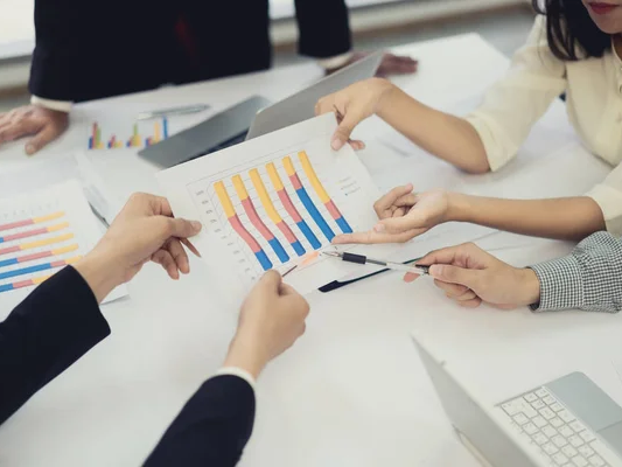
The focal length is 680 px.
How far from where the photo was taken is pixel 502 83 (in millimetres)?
1379

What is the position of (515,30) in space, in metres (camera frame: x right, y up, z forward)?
(0.91, 0.90, 3.08)

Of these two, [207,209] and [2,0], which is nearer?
[207,209]

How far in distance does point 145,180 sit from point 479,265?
64 centimetres

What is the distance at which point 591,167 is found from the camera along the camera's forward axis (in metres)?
1.32

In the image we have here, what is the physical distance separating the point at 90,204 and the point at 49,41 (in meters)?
0.43

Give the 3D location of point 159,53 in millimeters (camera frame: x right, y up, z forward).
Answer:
(-370, 440, 1664)

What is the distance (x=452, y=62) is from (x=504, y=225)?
2.17ft

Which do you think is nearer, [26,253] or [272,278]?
[272,278]

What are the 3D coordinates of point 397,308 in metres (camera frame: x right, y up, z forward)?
(0.13, -0.11, 1.03)

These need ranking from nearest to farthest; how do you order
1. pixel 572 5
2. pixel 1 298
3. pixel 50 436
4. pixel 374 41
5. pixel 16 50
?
pixel 50 436 < pixel 1 298 < pixel 572 5 < pixel 16 50 < pixel 374 41

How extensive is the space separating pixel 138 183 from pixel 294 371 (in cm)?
53

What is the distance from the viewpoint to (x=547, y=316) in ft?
3.37

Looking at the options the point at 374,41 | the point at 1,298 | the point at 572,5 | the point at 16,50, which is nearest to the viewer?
the point at 1,298

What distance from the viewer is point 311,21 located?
1592 mm

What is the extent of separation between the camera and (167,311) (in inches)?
40.5

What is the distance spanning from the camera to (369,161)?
134 cm

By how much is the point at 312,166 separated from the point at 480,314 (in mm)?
340

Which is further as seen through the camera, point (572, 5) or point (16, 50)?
point (16, 50)

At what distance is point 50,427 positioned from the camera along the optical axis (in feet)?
2.84

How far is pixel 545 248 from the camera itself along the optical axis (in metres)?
1.15

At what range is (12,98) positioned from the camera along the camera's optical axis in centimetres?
240

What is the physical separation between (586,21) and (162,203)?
0.82 meters
